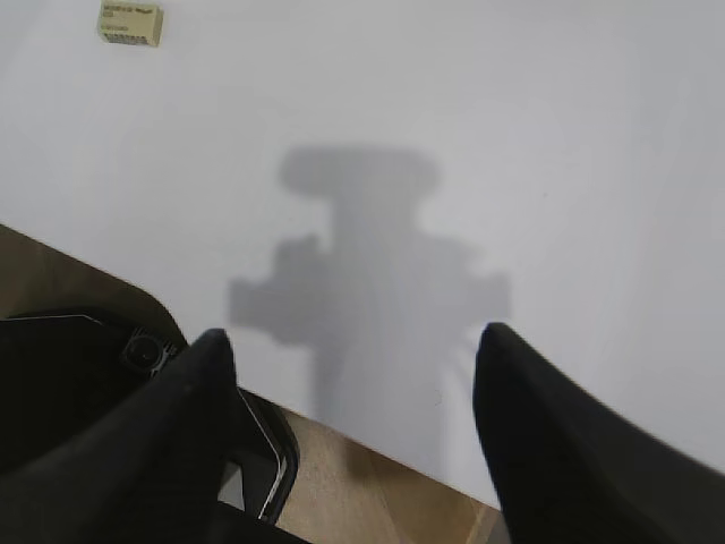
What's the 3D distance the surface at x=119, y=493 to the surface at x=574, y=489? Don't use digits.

Two inches.

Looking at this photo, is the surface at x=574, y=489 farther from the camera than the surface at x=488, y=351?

No.

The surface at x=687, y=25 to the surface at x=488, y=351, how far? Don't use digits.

Thirteen inches.

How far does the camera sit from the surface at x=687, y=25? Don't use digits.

Thirteen inches.

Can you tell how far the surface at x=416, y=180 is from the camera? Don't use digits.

Twelve inches.

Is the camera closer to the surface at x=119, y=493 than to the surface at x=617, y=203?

Yes.

